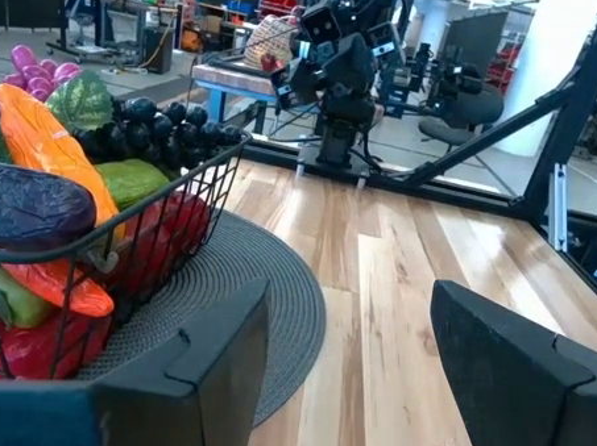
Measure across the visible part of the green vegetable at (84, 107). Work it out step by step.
Real size ≈ 3.6 cm
Edge pixels: (67, 81), (97, 128)
Apparent size = √((97 − 67)² + (128 − 81)²) = 56 px
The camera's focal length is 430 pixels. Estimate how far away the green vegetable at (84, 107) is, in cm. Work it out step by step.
Distance from the camera = focal length × real size / apparent size = 430 × 3.6 / 56 = 27.6 cm
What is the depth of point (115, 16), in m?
4.773
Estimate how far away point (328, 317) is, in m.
0.382
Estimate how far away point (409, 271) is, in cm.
49.1
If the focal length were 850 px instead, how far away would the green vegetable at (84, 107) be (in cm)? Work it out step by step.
Distance from the camera = focal length × real size / apparent size = 850 × 3.6 / 56 = 54.6 cm
